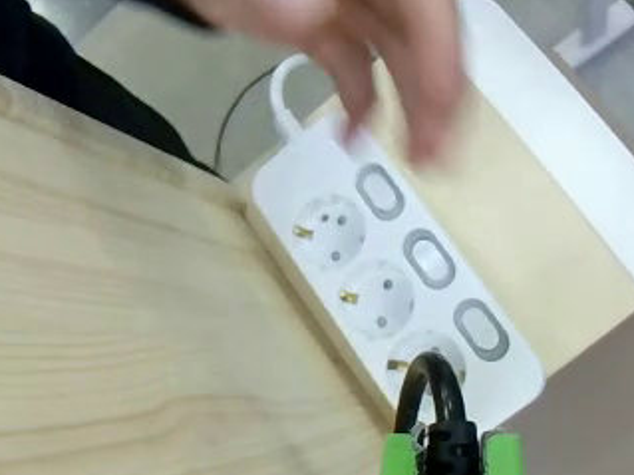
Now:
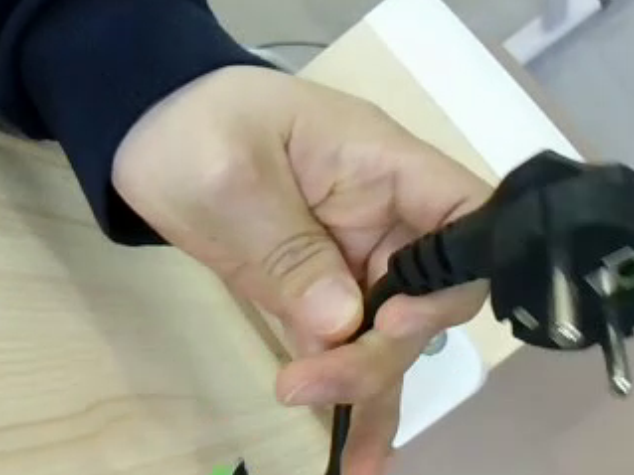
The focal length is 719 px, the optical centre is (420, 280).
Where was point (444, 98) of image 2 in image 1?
[503, 105]
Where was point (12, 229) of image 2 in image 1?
[78, 223]
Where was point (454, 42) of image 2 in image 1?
[513, 49]
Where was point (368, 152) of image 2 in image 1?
moved
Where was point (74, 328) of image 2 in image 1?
[142, 325]
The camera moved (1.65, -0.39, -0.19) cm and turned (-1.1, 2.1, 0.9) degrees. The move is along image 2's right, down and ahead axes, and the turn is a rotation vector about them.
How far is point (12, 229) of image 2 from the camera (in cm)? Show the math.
Same point in image 1: (78, 223)
Lens distortion: too large to triangulate
Estimated depth ~ 21.8 cm
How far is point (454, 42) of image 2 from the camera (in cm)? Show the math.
Same point in image 1: (513, 49)
Lens distortion: too large to triangulate
Estimated depth ~ 38.6 cm
